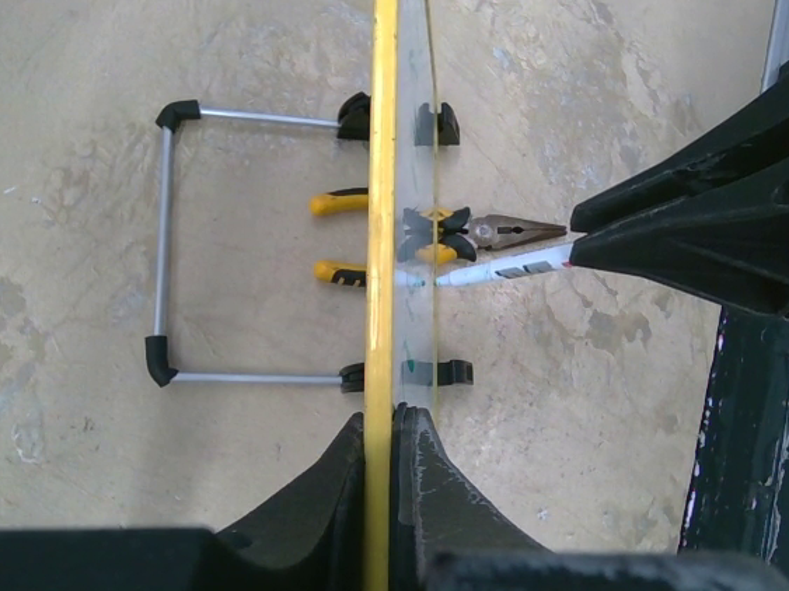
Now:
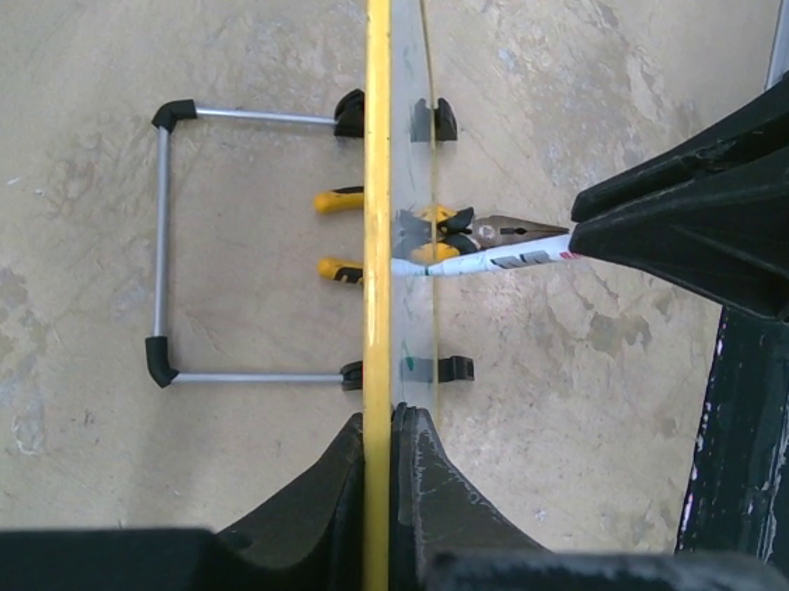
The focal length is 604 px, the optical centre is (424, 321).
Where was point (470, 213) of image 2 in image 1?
[466, 213]
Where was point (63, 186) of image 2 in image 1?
[59, 194]
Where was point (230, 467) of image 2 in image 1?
[230, 471]
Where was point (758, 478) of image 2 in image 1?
[762, 473]
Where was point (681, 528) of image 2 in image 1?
[684, 525]
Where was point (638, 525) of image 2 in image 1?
[641, 523]
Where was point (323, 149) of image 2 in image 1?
[318, 151]
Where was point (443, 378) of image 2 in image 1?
[442, 382]
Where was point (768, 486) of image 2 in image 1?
[772, 481]
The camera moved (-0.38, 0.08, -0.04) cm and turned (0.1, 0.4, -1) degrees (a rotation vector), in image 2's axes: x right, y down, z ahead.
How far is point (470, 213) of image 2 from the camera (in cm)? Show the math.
Same point in image 1: (466, 213)
Lens distortion: small
With the camera's turn undone = (466, 213) rotated by (-0.1, -0.4, 1) degrees = (464, 215)
Parallax in x = 464 - 470 = -6 px, too small to triangulate
Depth ≈ 36.6 cm
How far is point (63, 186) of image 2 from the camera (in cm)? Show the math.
Same point in image 1: (59, 194)
Lens distortion: small
With the camera's turn undone = (59, 194) rotated by (-0.1, -0.4, 1) degrees = (56, 188)
Parallax in x = 56 - 63 = -7 px, too small to triangulate
Depth ≈ 31.3 cm
